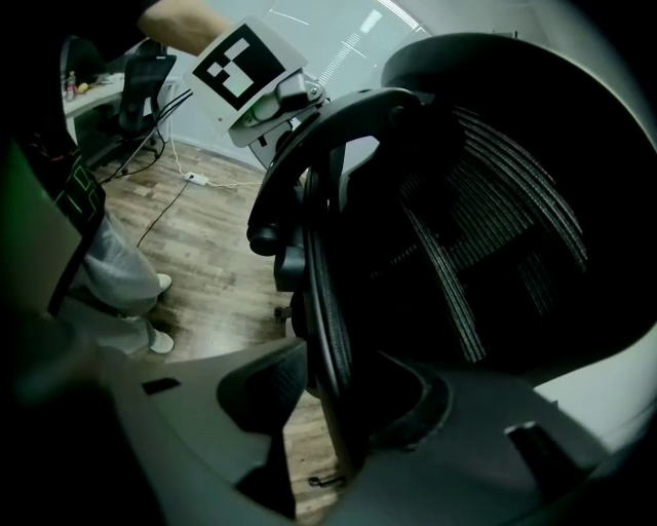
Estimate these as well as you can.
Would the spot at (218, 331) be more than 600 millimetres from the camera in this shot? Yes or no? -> yes
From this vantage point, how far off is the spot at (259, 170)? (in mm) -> about 1652 millimetres
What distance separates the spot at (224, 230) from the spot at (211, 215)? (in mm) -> about 191 millimetres
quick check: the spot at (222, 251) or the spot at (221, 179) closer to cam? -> the spot at (222, 251)
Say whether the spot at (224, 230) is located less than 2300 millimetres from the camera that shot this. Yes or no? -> yes
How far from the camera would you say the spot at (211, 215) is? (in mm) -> about 1042 millimetres
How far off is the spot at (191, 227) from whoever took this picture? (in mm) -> about 900 millimetres
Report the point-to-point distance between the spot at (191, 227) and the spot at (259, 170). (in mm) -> about 1166 millimetres
